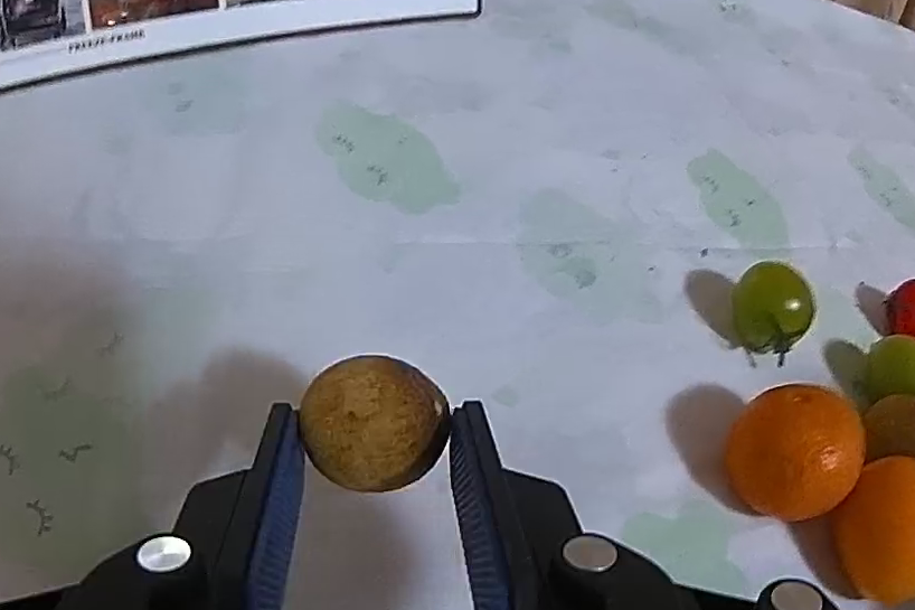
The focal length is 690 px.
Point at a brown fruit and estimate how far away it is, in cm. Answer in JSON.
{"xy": [374, 420], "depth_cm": 10.9}
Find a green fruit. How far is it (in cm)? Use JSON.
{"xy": [772, 299], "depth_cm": 19.4}
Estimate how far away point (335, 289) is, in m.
0.210
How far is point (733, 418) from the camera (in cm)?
18.5
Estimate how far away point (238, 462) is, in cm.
16.4
